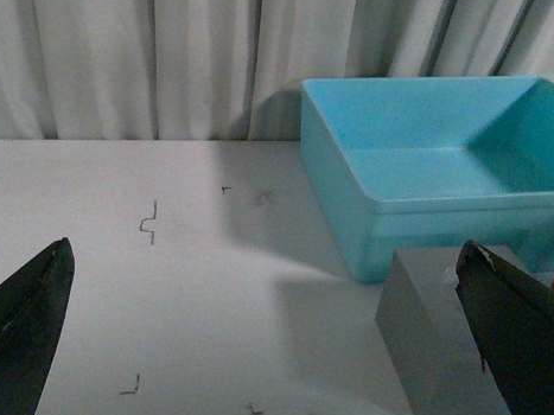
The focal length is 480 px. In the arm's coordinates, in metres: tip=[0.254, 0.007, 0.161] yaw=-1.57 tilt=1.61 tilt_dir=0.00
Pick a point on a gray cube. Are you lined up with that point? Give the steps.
Gray cube: at (416, 307)
Going straight down, the gripper lands: below the picture
Offset right in the picture ≈ 0.136 m
Offset up in the picture ≈ 0.149 m
Picture right, in the arm's axes = (cos(yaw), sin(yaw)) = (cos(-1.57), sin(-1.57)) = (0.001, -1.000)
Picture up, in the arm's axes = (-sin(yaw), cos(yaw)) = (1.000, 0.001)
Move = offset right · picture right + offset up · picture up = 0.136 · (0.001, -1.000) + 0.149 · (1.000, 0.001) = (0.149, -0.136) m
New position = tip + move = (0.254, 0.007) + (0.149, -0.136) = (0.403, -0.129) m
Length of the move = √(0.149² + (-0.136)²) = 0.202 m
Lined up (within 0.02 m)? 0.202 ≥ 0.02, so no
